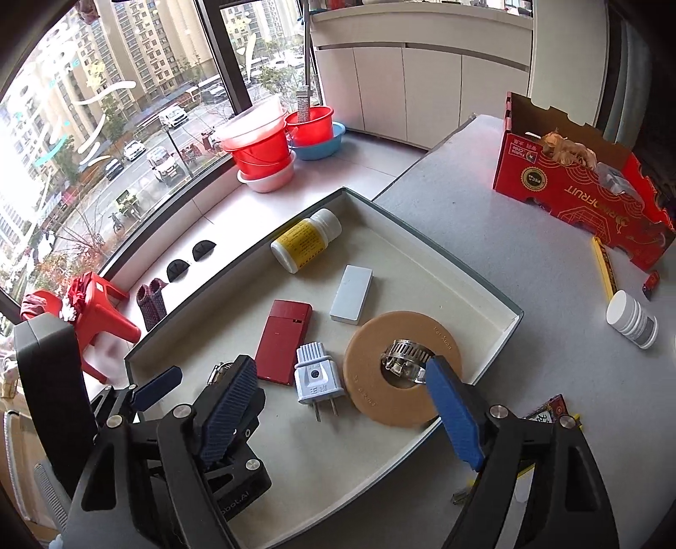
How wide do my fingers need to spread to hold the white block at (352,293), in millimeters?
Maybe 24 mm.

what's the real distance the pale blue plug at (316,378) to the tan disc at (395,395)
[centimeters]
It comes to 5.5 cm.

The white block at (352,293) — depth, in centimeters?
I'd say 21.0 cm.

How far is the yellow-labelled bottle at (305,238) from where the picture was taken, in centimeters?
The camera is 22.3 cm from the yellow-labelled bottle at (305,238).

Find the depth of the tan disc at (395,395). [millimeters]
Around 159 mm.

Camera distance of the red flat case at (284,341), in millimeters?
That's 195 mm.

